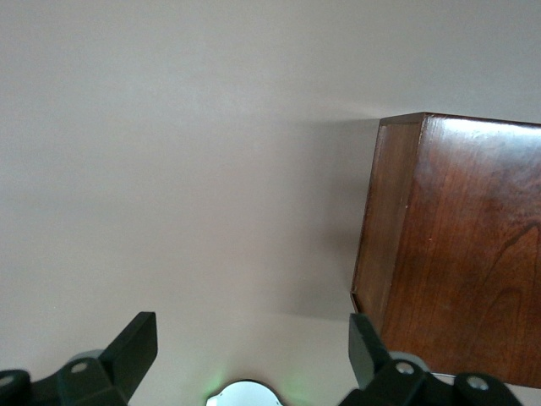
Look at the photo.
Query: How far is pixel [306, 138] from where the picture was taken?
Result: Depth: 59.9 centimeters.
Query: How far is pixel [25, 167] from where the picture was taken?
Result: Depth: 65.1 centimeters.
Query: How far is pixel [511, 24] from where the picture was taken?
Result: Depth: 53.6 centimeters.
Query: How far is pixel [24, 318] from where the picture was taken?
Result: Depth: 72.8 centimeters.
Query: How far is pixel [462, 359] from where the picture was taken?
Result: Depth: 44.3 centimeters.
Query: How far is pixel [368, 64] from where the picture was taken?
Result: Depth: 56.4 centimeters.
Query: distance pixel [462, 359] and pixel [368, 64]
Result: Estimated: 48.0 centimeters.
